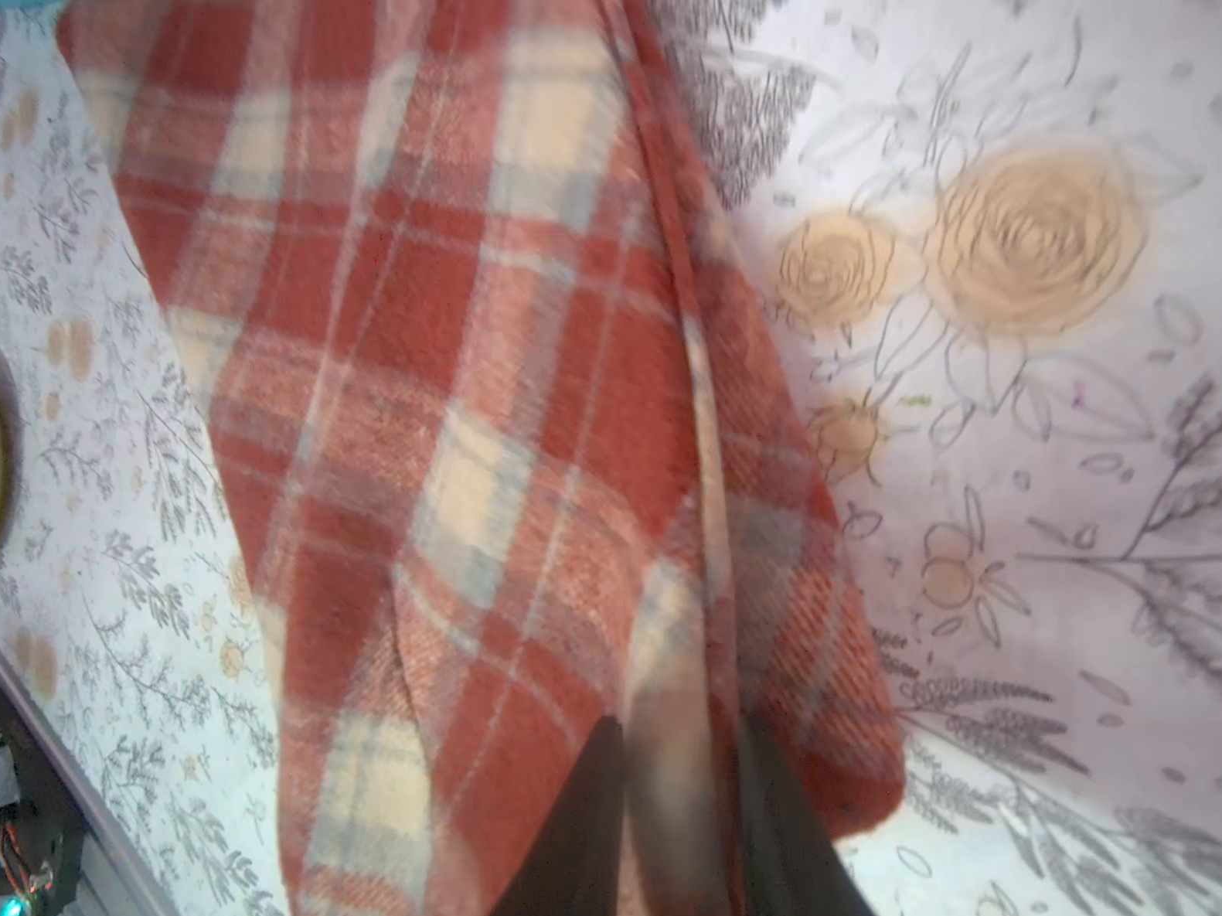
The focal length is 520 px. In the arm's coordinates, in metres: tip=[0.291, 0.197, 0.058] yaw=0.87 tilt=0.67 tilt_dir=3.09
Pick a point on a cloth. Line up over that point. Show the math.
Cloth: pixel (530, 504)
Going straight down, the gripper lands at: (751, 665)
Error right in the picture ≈ -0.051 m
Error up in the picture ≈ 0.040 m
Picture right, in the arm's axes = (cos(yaw), sin(yaw)) = (cos(0.87), sin(0.87)) = (0.645, 0.764)
Picture up, in the arm's axes = (-sin(yaw), cos(yaw)) = (-0.764, 0.645)
Move = error right × picture right + error up × picture up = -0.051 × (0.645, 0.764) + 0.040 × (-0.764, 0.645) = (-0.063, -0.013) m
Target = tip + move = (0.291, 0.197) + (-0.063, -0.013) = (0.228, 0.184) m
Distance to move = √((-0.063)² + (-0.013)²) = 0.064 m
Already lined up (within 0.02 m)? 0.064 ≥ 0.02, so no
